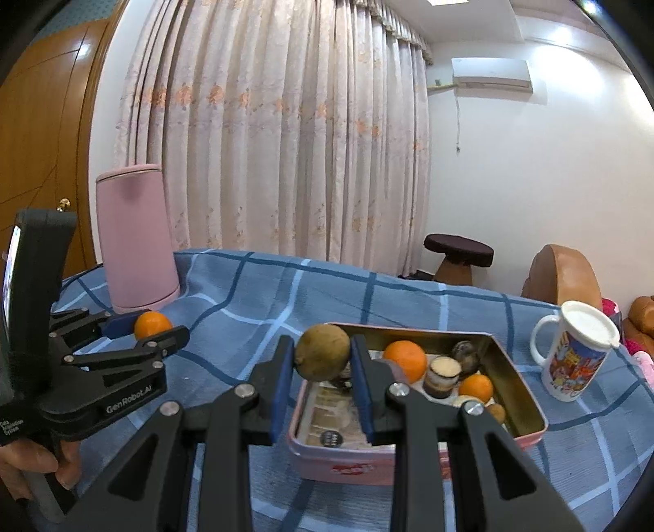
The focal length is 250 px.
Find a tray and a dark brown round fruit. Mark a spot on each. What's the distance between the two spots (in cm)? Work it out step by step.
Tray: at (357, 462), depth ≈ 12.0 cm
Dark brown round fruit: at (323, 346), depth ≈ 11.0 cm
Difference in the image plane ≈ 8.2 cm
Depth difference = 12.0 - 11.0 = 1.0 cm
Distance = √(difference in the image plane² + depth difference²) = √(8.2² + 1.0²) = 8.3 cm
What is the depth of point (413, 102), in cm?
172.0
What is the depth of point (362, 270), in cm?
37.0
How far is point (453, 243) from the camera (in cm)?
178.3
